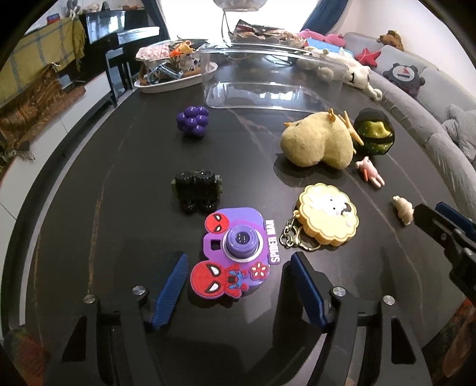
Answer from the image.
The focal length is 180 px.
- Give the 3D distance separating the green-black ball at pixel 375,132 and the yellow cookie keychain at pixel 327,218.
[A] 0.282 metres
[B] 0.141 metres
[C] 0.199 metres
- B
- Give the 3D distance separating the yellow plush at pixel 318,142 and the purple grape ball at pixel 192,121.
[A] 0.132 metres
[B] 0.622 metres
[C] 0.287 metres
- A
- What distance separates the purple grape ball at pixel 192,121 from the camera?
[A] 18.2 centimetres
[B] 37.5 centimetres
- A
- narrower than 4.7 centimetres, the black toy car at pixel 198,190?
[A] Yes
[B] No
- A
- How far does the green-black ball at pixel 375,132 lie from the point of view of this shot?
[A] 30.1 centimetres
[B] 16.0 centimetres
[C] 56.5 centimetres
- B
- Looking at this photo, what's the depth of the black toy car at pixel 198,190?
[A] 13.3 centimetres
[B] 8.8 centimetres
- A
